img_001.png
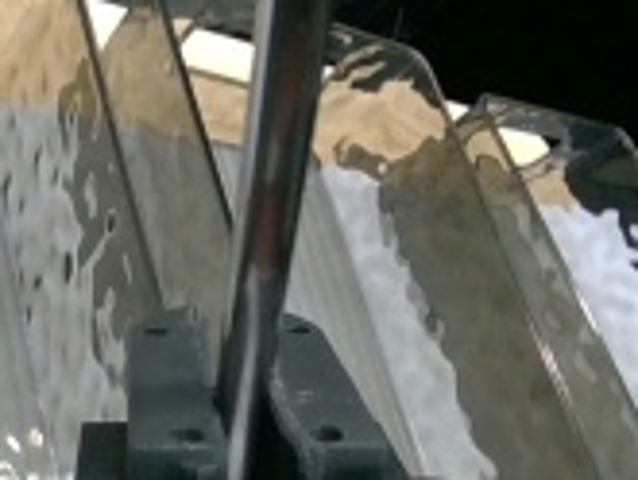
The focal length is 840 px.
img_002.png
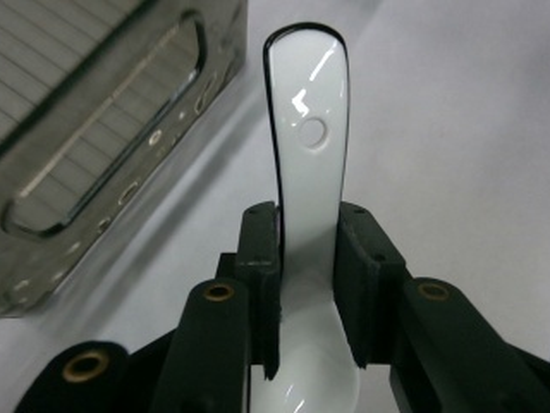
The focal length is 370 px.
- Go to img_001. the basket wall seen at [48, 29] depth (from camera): 11.0 in.
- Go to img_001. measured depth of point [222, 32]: 13.8 in.
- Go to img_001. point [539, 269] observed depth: 16.0 in.
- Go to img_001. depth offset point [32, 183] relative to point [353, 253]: -5.8 in.
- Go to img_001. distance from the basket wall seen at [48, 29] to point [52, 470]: 5.8 in.
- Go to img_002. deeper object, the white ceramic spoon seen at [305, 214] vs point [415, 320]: The white ceramic spoon seen at [305, 214].
